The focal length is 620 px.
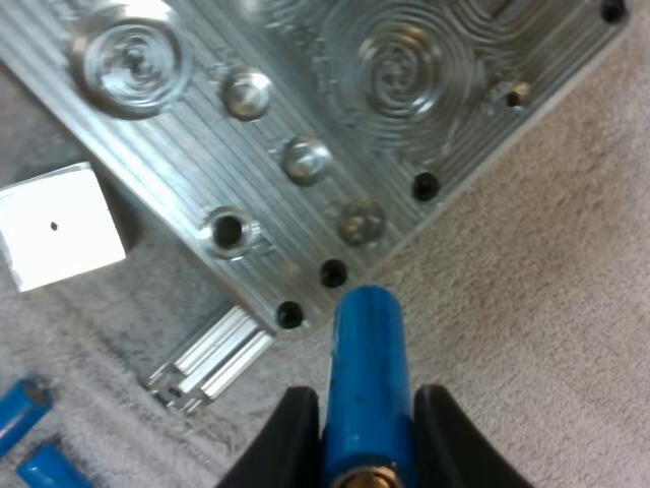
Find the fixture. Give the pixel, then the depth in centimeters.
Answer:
[306, 113], 21.8 centimeters

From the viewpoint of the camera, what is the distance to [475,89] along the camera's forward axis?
0.743 ft

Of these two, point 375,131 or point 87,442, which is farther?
point 87,442

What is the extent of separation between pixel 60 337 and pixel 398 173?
0.534ft

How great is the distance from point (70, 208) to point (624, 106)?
25.2 centimetres

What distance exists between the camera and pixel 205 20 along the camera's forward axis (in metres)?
0.209

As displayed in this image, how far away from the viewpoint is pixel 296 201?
221mm

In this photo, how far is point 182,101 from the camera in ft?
0.692

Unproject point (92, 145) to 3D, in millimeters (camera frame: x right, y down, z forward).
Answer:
(-80, -36, 209)

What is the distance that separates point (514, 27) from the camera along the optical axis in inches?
8.91

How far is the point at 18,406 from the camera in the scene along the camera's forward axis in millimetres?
259

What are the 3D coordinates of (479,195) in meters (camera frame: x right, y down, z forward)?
(0.069, -0.028, 0.292)

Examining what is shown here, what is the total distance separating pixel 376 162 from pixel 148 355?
0.448ft

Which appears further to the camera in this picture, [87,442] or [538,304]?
[538,304]

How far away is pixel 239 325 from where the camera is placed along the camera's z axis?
10.26 inches

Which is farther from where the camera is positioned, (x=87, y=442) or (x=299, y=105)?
(x=87, y=442)

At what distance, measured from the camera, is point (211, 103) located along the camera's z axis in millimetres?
212

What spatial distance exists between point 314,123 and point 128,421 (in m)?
0.160

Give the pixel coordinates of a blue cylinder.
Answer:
(365, 373)
